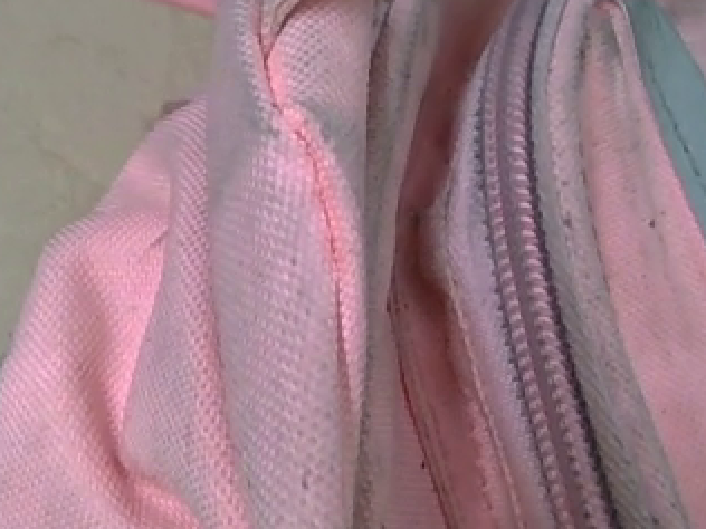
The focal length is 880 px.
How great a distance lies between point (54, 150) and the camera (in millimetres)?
308

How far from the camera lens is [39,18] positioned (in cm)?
32.7

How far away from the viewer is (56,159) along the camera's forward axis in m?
0.31

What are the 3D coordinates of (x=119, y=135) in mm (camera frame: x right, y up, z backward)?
(-84, 46, -316)

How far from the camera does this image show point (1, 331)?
0.919 feet

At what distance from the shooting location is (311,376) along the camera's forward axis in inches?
2.93

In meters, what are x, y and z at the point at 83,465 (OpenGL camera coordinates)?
(-0.028, -0.021, -0.089)

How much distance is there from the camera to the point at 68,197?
0.30 metres

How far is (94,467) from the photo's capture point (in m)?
0.09

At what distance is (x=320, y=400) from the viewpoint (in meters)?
0.07

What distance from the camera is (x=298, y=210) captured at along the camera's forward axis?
79 millimetres
